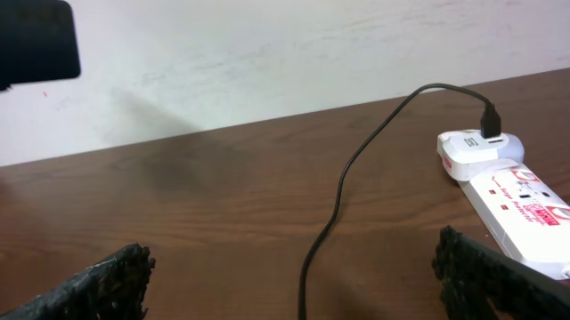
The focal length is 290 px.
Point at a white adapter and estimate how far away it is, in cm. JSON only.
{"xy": [521, 209], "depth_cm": 24.9}
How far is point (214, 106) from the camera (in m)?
0.637
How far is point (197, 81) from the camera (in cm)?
61.1
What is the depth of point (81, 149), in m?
0.761
